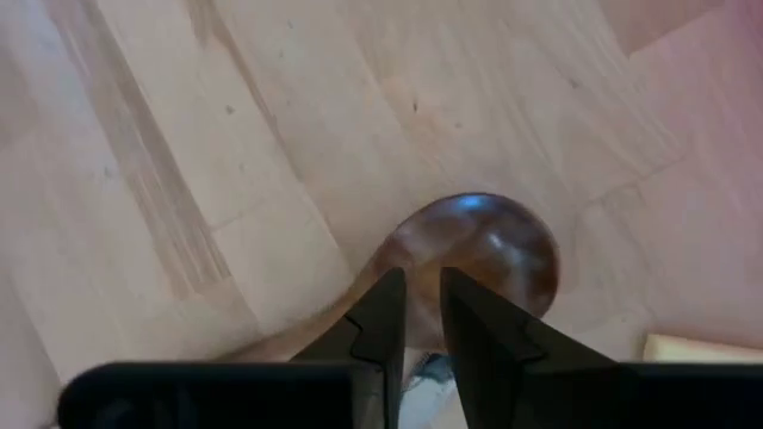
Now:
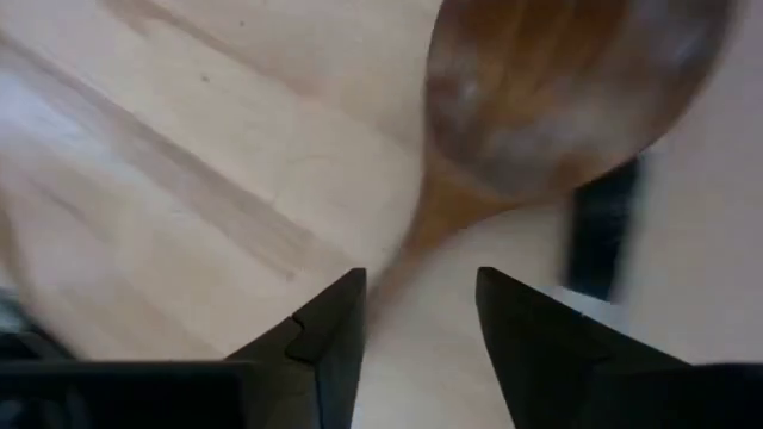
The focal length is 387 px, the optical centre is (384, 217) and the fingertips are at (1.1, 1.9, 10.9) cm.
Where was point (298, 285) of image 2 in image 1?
[186, 305]
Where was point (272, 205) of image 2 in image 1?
[212, 230]
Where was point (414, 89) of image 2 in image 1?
[377, 233]
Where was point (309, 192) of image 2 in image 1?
[251, 242]
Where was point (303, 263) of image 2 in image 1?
[204, 291]
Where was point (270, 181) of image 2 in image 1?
[223, 212]
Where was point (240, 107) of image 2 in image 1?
[243, 152]
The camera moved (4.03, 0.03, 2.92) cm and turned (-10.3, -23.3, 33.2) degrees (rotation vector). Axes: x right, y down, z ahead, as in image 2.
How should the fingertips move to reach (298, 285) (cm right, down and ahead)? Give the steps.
In image 1: (186, 305)
Lens distortion: small
Corrected for the turn = (186, 305) rotated by (10.3, 23.3, -33.2) degrees = (405, 273)
Parallax in x = 405 - 298 = 107 px
Pixels from centre = 405 - 384 = 21 px
Depth = (focal length * move right - pixels from centre * move ahead) / parallax = (387 * 4.03 - 21 * 2.92) / 107 = (1559.61 - 61.32) / 107 = 1498.29 / 107 = 14.0 cm
Right of the camera = (x - centre x) * depth / focal length = (298 - 384) * 14.0 / 387 = -3.1 cm
Down from the camera = (y - centre y) * depth / focal length = (285 - 217) * 14.0 / 387 = 2.5 cm
From the fingertips = (right, down, depth) - fingertips = (-3.1, 2.5, 14.0) - (1.1, 1.9, 10.9) = (-4.2, 0.6, 3.1) cm
Between the fingers? no
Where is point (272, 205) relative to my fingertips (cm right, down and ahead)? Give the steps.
In image 1: (212, 230)
Lens distortion: small
Corrected for the turn = (212, 230) rotated by (10.3, 23.3, -33.2) degrees = (385, 207)
Parallax in x = 385 - 272 = 113 px
Pixels from centre = 385 - 384 = 1 px
Depth = (focal length * move right - pixels from centre * move ahead) / parallax = (387 * 4.03 - 1 * 2.92) / 113 = (1559.61 - 2.92) / 113 = 1556.69 / 113 = 13.8 cm
Right of the camera = (x - centre x) * depth / focal length = (272 - 384) * 13.8 / 387 = -4.0 cm
Down from the camera = (y - centre y) * depth / focal length = (205 - 217) * 13.8 / 387 = -0.4 cm
From the fingertips = (right, down, depth) - fingertips = (-4.0, -0.4, 13.8) - (1.1, 1.9, 10.9) = (-5.1, -2.3, 2.9) cm
Between the fingers? no
